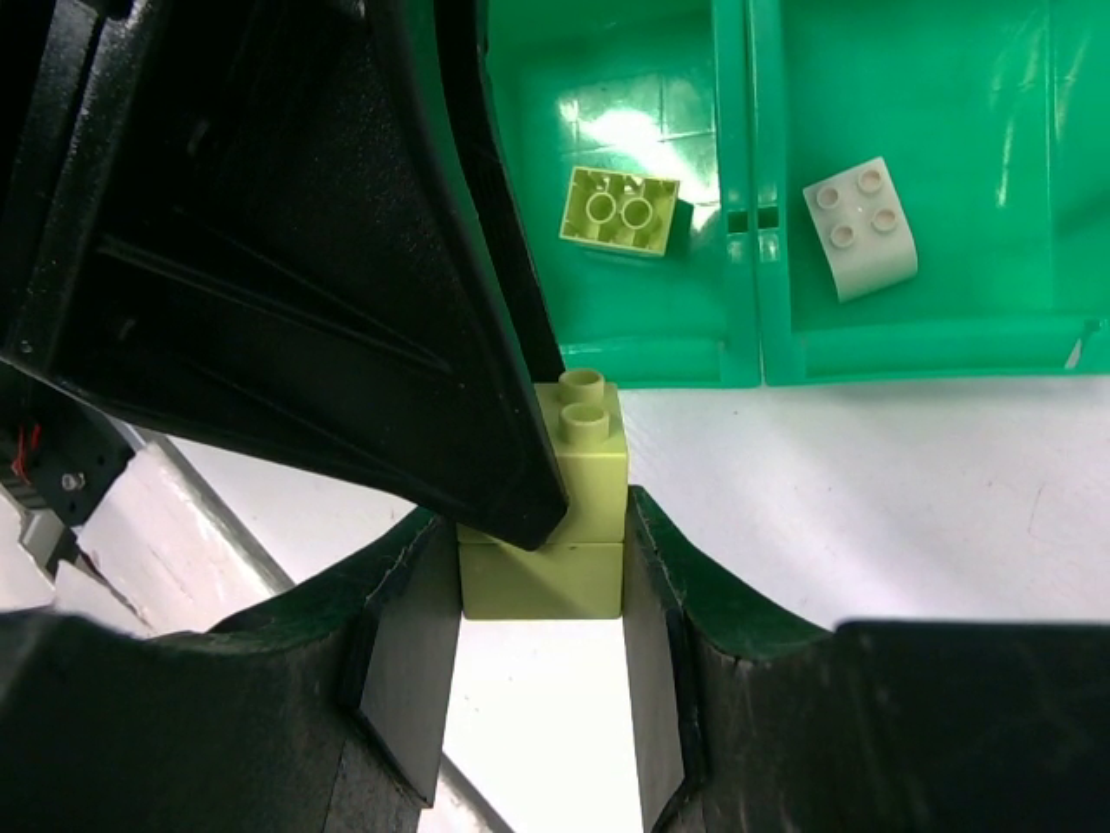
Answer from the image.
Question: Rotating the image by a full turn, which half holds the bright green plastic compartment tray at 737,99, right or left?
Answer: right

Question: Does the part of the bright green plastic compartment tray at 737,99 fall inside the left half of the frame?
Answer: no

